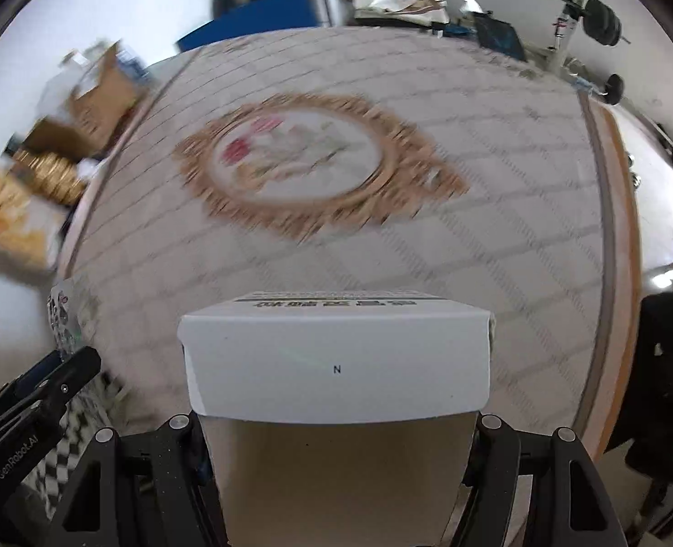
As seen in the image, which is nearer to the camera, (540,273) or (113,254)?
(540,273)

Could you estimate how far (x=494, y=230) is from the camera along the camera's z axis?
24.1 cm

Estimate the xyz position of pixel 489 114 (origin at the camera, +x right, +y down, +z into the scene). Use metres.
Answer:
(0.191, -0.204, 0.274)

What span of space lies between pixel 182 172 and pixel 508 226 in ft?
1.352

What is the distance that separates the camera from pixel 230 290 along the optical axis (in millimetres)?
276

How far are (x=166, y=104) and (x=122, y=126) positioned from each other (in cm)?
11.2

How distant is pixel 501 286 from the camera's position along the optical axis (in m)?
0.228

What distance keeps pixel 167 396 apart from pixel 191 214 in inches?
8.80

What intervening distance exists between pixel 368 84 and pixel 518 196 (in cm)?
23.8

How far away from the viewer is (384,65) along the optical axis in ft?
1.056

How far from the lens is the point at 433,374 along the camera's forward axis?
6.3cm

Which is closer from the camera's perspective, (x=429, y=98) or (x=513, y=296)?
(x=513, y=296)

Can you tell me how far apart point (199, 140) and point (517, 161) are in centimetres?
42.4

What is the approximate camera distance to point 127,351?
0.287m

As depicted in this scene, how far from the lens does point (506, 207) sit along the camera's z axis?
9.61 inches

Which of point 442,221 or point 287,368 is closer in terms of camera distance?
point 287,368

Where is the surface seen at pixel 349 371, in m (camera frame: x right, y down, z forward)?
(0.003, 0.023, 0.063)

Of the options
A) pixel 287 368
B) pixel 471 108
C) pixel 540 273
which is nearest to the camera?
pixel 287 368

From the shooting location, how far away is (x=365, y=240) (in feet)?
0.859

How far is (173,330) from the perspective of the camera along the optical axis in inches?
10.97

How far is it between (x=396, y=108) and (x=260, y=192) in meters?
0.194

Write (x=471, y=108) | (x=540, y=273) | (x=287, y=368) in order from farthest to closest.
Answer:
(x=471, y=108), (x=540, y=273), (x=287, y=368)

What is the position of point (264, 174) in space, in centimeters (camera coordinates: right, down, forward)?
(-8.2, -11.6, 30.4)
